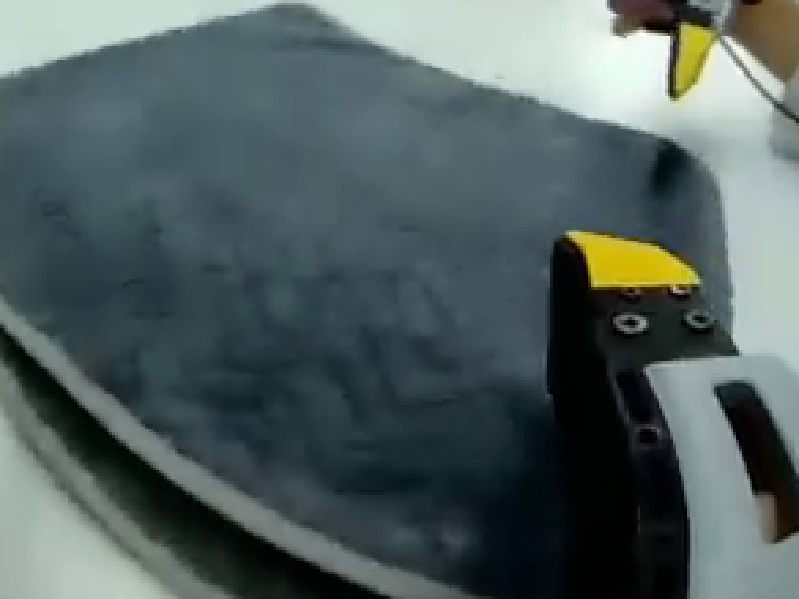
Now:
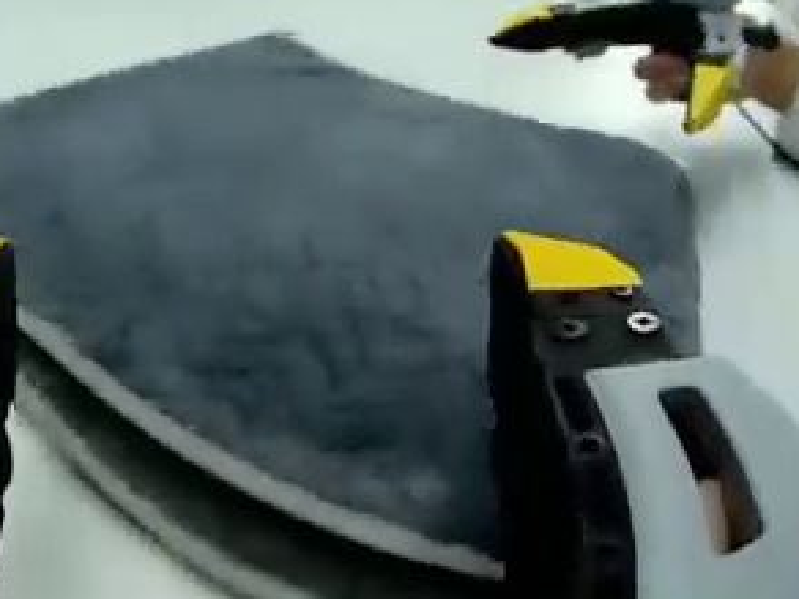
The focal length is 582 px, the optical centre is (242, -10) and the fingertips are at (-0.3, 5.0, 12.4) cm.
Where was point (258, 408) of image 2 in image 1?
[273, 444]
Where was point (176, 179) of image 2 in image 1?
[183, 166]
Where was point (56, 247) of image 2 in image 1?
[49, 244]
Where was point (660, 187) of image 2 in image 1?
[690, 186]
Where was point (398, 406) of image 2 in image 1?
[421, 442]
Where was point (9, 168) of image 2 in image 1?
[0, 151]
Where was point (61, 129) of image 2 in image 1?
[62, 109]
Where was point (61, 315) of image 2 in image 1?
[55, 326]
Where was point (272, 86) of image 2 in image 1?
[287, 59]
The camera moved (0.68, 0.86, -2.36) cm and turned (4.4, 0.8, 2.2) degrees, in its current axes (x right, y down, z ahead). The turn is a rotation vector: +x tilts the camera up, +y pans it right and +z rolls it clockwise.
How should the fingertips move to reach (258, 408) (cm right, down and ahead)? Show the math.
Same point in image 1: (273, 444)
Lens distortion: too large to triangulate
Depth by eye ≈ 12.9 cm
Right of the camera ≈ 0.4 cm
Down from the camera ≈ 11.4 cm
From the fingertips = (right, down, depth) - fingertips = (0.4, 11.4, 12.9) - (-0.3, 5.0, 12.4) = (0.7, 6.4, 0.5) cm
Between the fingers? no
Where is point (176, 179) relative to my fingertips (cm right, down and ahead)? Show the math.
Same point in image 1: (183, 166)
Lens distortion: small
Without the rotation = (183, 166) rotated by (-4.4, -0.8, -2.2) degrees = (181, 219)
Parallax in y = 219 - 179 = 40 px
Pixels from centre = 219 - (-10) = 229 px
Depth = (focal length × move down - pixels from centre × move ahead) / parallax = (582 × 0.86 - 229 × (-2.36)) / 40 = (500.52 - (-540.44)) / 40 = 1040.96 / 40 = 26.0 cm
Right of the camera ≈ -3.1 cm
Down from the camera ≈ 8.8 cm
From the fingertips = (right, down, depth) - fingertips = (-3.1, 8.8, 26.0) - (-0.3, 5.0, 12.4) = (-2.8, 3.8, 13.6) cm
Between the fingers? no
